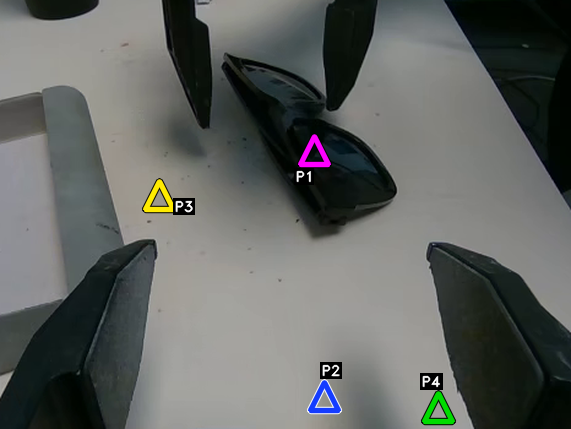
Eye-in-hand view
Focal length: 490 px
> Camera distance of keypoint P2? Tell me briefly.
Close to 0.156m.
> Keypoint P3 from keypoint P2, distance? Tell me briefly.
Best guess: 0.120m.
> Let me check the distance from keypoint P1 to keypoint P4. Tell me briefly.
roughly 0.118m
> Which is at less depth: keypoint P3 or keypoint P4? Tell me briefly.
Keypoint P4, it seems.
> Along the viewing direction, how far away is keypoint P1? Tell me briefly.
That's 0.223m.
